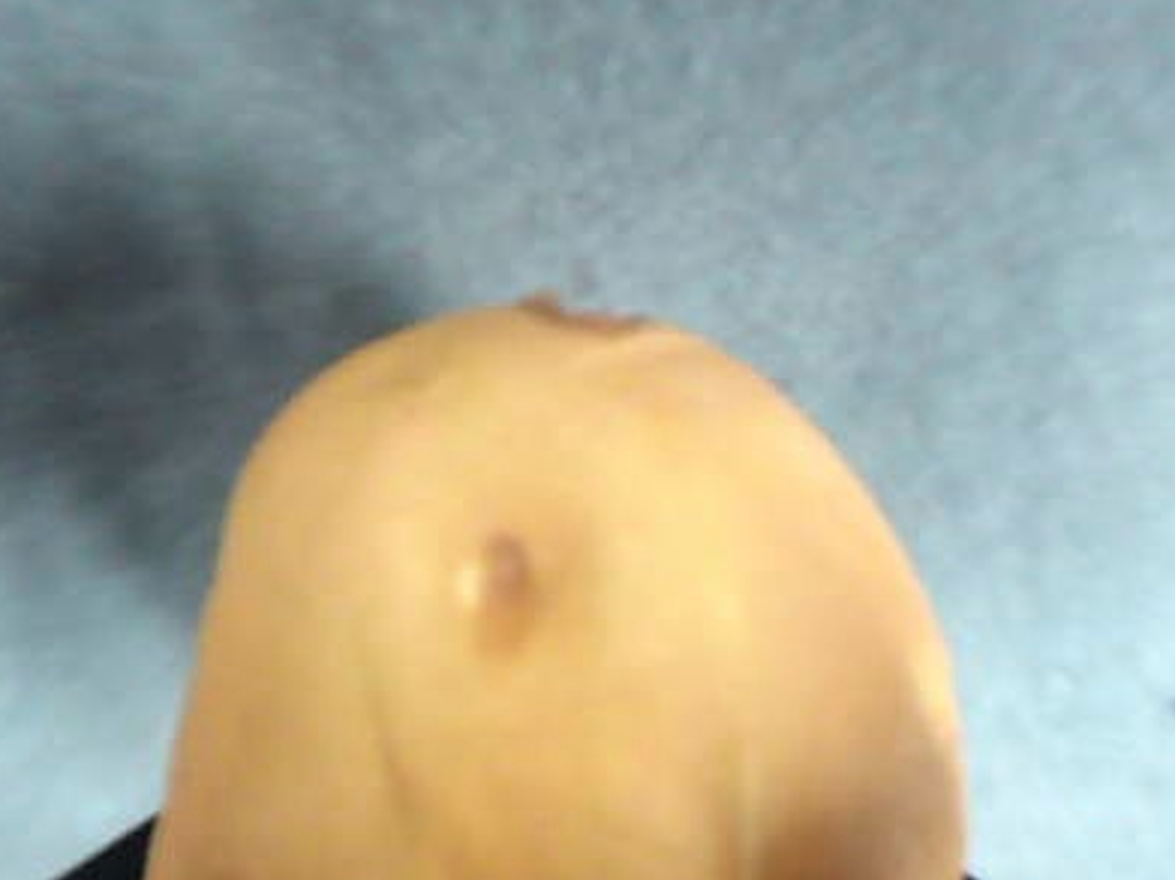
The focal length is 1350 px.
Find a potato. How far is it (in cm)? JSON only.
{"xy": [560, 812], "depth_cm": 7.7}
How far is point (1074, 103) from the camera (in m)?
0.140
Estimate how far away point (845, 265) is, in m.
0.144
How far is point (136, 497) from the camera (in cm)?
14.5
